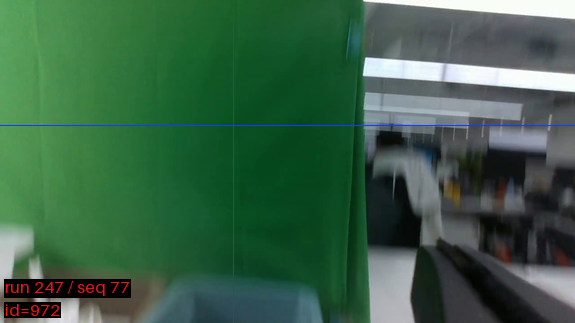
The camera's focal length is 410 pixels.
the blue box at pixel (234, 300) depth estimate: 65 centimeters
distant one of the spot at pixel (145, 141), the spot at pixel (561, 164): The spot at pixel (561, 164)
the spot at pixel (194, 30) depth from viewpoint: 64 centimeters
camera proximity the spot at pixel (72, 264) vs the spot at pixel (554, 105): The spot at pixel (72, 264)
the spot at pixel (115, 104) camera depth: 66 centimeters
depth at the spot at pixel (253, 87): 65 centimeters
